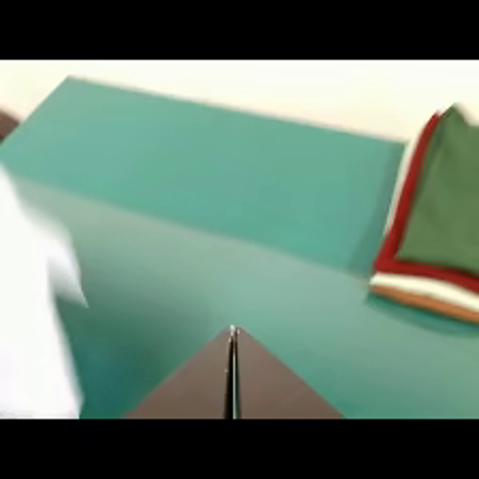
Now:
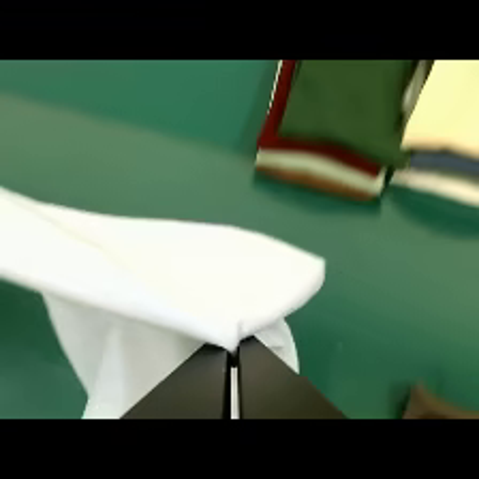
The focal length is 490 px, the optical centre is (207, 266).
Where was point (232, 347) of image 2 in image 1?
moved
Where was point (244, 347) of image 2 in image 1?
on the gripper
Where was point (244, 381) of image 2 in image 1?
on the gripper
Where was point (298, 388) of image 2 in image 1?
on the gripper
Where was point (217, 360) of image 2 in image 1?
on the gripper
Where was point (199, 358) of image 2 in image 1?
on the gripper
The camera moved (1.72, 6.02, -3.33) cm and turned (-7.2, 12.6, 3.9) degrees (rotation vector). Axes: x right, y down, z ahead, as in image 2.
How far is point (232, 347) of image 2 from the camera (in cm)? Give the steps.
In image 1: it moved, so can't triangulate
Estimated depth ~ 14.6 cm
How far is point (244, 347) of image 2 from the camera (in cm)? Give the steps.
In image 1: it moves with the camera, so can't triangulate
Estimated depth ~ 14.5 cm
